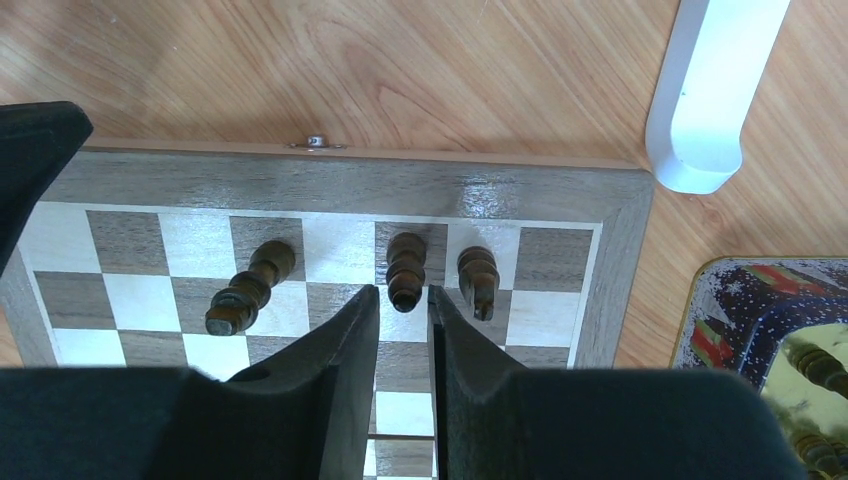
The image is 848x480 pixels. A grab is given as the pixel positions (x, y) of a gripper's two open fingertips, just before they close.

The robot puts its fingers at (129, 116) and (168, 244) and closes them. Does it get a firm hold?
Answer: No

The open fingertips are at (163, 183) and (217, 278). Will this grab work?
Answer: No

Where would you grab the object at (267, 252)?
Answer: [[235, 234], [282, 322]]

